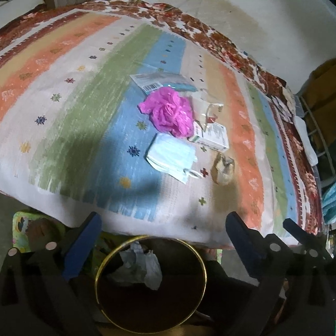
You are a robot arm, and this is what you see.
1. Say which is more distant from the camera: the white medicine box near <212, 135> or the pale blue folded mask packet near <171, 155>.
the white medicine box
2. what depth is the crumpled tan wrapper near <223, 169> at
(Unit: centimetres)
approx. 32.3 cm
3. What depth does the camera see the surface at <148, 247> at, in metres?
approx. 0.492 m
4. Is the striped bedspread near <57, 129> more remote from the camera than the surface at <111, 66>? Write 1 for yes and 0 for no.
0
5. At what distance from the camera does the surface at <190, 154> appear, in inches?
approx. 11.6 in
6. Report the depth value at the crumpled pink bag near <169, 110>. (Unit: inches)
approx. 10.8 in
